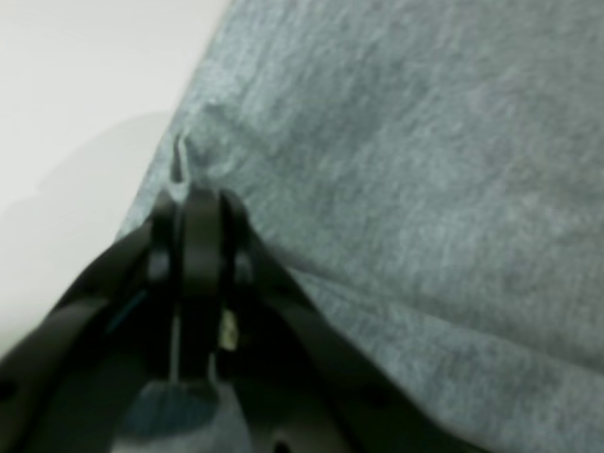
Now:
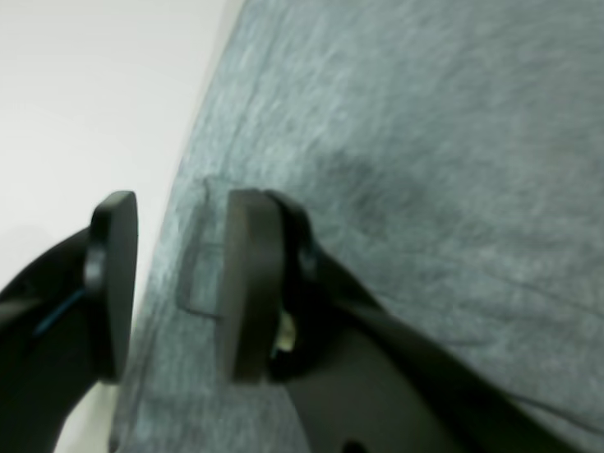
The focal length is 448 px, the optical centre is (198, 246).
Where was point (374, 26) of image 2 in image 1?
out of view
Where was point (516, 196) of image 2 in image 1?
[566, 142]
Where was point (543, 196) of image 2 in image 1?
[590, 145]
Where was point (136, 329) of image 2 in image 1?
hidden
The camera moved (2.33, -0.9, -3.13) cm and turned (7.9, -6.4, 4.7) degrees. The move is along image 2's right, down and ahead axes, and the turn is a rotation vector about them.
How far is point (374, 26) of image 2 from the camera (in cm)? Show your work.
Same point in image 1: out of view, so can't triangulate
Depth ≈ 19.0 cm
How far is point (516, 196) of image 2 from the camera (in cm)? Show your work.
Same point in image 1: (566, 142)
Lens distortion: small
Without the rotation = (566, 142) rotated by (-7.9, 6.4, -4.7) degrees = (638, 164)
Parallax in x = 638 − 516 = 122 px
Pixels from centre = 638 − 198 = 440 px
Depth = (focal length × move right − pixels from centre × move ahead) ÷ parallax = (448 × 2.33 − 440 × (-3.13)) ÷ 122 = (1043.84 − (-1377.2)) ÷ 122 = 2421.04 ÷ 122 = 19.8 cm
